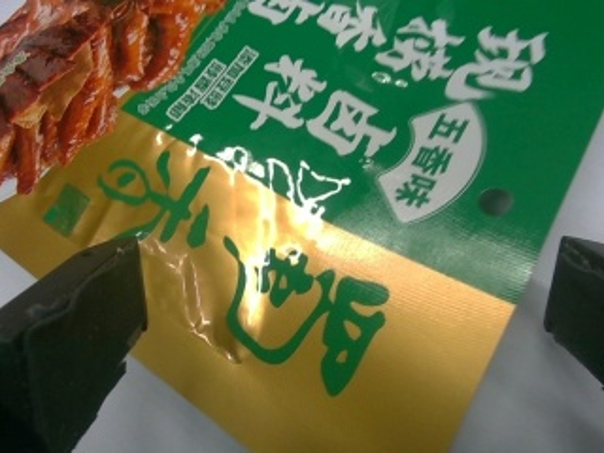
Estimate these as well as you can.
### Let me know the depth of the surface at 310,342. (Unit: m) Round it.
0.10 m

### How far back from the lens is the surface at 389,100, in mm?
125 mm

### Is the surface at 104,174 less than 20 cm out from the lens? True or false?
True

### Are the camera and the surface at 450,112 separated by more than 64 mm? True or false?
True

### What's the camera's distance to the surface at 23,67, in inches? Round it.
6 in

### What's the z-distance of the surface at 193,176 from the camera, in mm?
125 mm

